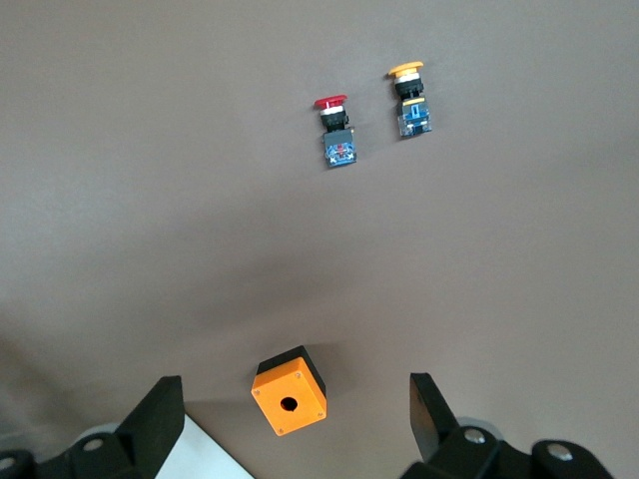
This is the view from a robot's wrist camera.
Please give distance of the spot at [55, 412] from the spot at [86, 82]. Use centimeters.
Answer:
Around 47.2 cm.
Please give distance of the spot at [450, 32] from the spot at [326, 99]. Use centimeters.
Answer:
Around 16.3 cm.
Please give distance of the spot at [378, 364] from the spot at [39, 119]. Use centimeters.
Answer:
Around 53.9 cm.
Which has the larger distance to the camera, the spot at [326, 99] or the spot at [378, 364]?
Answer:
The spot at [378, 364].
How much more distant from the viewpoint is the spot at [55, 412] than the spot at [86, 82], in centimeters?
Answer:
Around 11.5 cm.
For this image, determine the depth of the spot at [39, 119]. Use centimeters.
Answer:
Around 46.4 cm.
